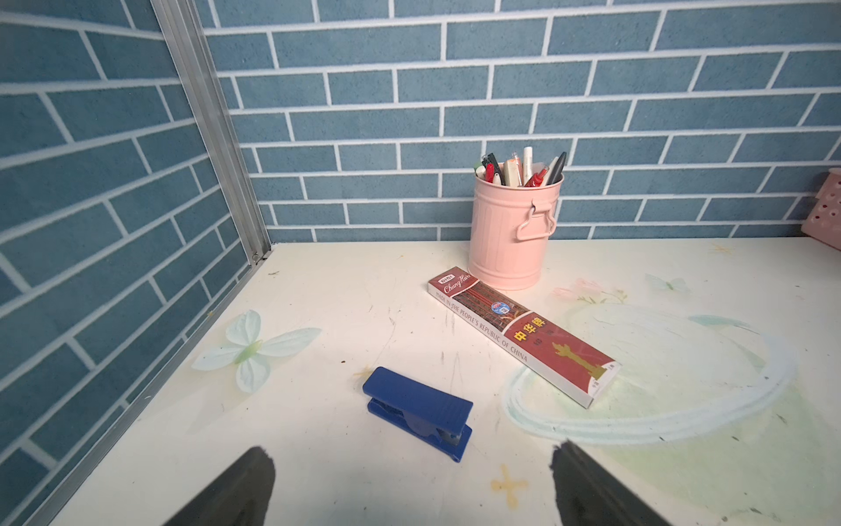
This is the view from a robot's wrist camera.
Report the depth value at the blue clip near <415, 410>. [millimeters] About 205 mm
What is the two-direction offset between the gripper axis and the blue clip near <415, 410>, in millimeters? Right: 3 mm / down: 80 mm
